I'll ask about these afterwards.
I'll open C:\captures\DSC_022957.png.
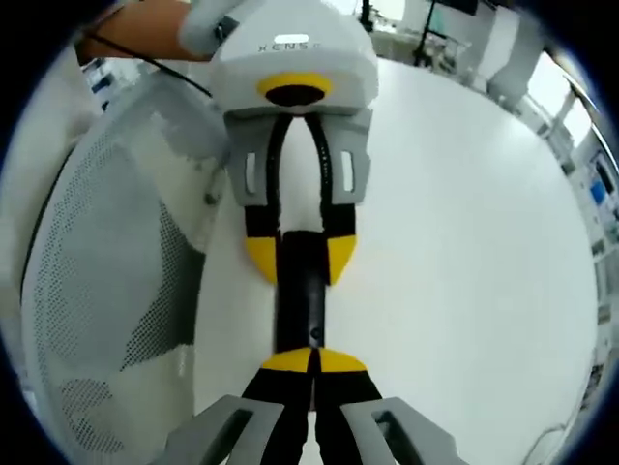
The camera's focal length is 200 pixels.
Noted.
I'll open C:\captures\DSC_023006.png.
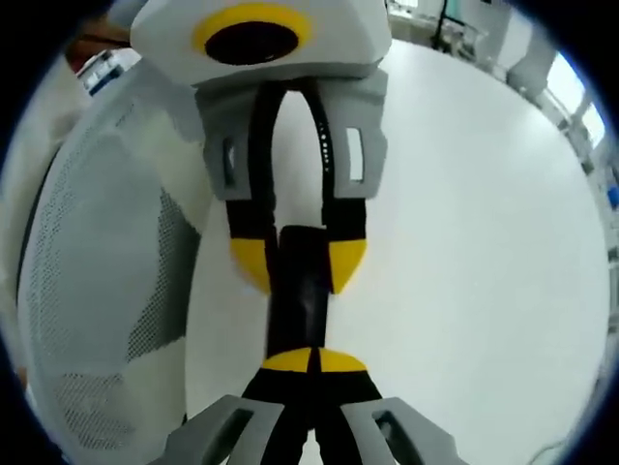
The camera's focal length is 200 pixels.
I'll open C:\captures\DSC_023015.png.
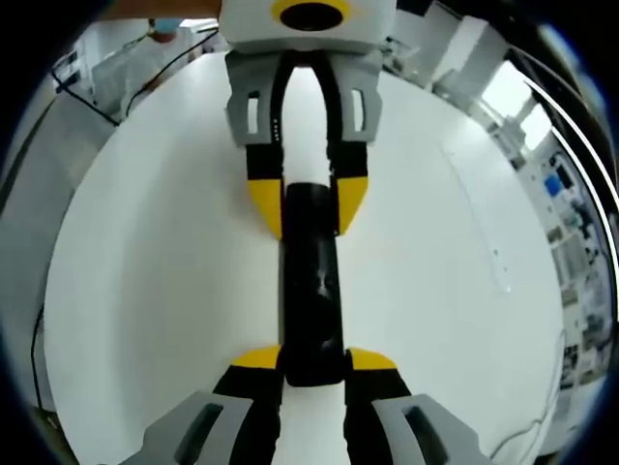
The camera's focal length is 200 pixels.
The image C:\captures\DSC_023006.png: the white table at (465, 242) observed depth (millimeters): 157
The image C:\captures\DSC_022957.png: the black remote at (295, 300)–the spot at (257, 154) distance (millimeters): 109
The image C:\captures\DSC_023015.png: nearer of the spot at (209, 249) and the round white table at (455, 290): spot at (209, 249)
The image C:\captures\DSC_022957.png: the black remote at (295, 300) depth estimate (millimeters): 156
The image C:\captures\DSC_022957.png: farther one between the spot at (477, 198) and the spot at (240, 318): spot at (477, 198)
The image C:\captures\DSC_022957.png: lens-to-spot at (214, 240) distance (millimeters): 188
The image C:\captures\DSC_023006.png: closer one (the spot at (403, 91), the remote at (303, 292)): remote at (303, 292)
